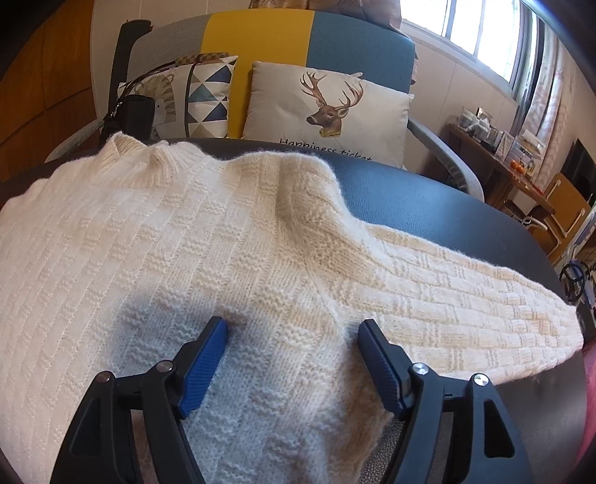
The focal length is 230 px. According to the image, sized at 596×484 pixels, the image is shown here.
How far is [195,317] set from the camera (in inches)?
4.39

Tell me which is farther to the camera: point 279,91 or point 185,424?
point 279,91

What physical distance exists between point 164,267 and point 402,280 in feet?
0.509

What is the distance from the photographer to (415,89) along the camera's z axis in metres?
0.743

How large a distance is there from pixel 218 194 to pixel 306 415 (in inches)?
6.34

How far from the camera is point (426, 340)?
116 mm

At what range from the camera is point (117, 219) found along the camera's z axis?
140 mm

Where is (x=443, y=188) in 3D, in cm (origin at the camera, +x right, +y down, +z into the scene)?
(21.7, -10.4, 26.6)

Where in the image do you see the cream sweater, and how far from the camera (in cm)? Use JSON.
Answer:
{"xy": [157, 238], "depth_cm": 13.7}

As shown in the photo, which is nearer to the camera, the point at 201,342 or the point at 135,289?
the point at 201,342

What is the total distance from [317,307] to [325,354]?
27mm

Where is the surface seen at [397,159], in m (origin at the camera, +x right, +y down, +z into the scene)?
(0.333, -0.322, 0.628)

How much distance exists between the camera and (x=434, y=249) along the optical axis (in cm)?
16.8

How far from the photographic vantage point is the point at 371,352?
9.3 cm

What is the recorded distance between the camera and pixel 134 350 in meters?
0.093

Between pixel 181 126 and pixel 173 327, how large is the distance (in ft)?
2.326

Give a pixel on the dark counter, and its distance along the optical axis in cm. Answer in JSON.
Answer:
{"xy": [428, 201], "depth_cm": 22.9}

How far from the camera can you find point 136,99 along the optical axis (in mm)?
434

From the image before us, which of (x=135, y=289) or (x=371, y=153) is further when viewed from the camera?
(x=371, y=153)
